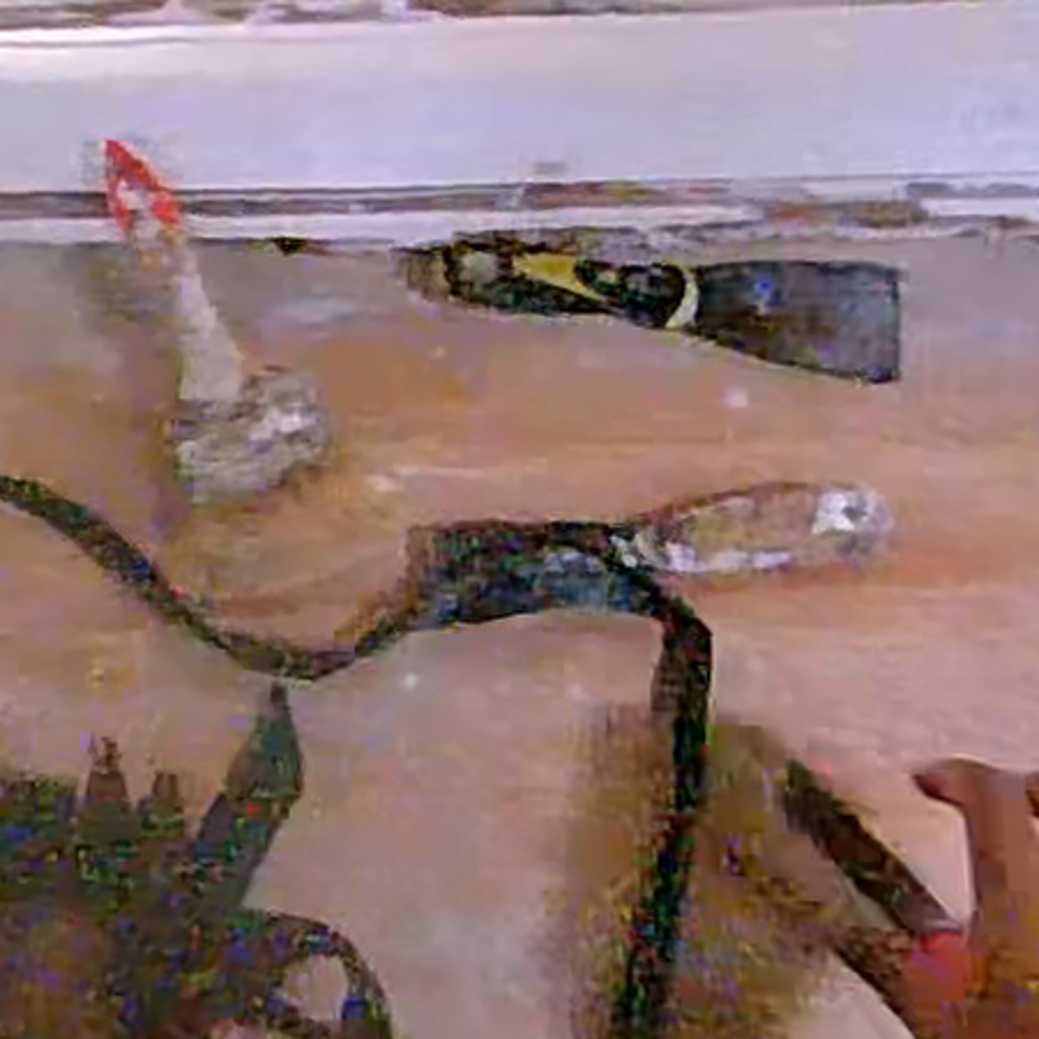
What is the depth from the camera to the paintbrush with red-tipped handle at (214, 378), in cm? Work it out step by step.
Edges: (126, 142), (221, 507)
Actual size across the view ~ 15.5 cm
Size in pixels = sqrt((221 - 126)**2 + (507 - 142)**2) = 377 px
Focal length ~ 1590 px
Distance from the camera = focal length * actual size / size in pixels = 1590 * 15.5 / 377 = 65.4 cm
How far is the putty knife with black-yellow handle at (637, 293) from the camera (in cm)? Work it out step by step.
Edges: (411, 281), (903, 315)
Actual size across the view ~ 21.4 cm
Size in pixels = sqrt((903 - 411)**2 + (315 - 281)**2) = 493 px
Distance from the camera = focal length * actual size / size in pixels = 1590 * 21.4 / 493 = 69.0 cm
